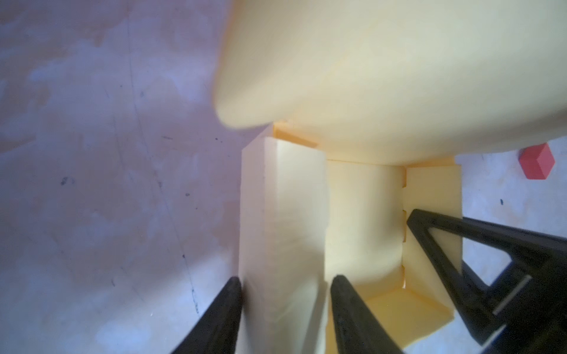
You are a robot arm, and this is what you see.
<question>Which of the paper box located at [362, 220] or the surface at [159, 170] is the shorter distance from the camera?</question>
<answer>The surface at [159, 170]</answer>
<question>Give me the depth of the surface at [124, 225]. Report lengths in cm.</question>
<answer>11.2 centimetres</answer>
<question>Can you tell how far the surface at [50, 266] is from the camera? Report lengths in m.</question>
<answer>0.102 metres</answer>
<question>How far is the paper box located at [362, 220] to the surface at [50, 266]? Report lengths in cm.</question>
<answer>18.3 centimetres</answer>
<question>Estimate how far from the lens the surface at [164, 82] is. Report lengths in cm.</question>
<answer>12.0 centimetres</answer>
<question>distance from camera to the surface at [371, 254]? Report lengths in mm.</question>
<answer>153 millimetres</answer>
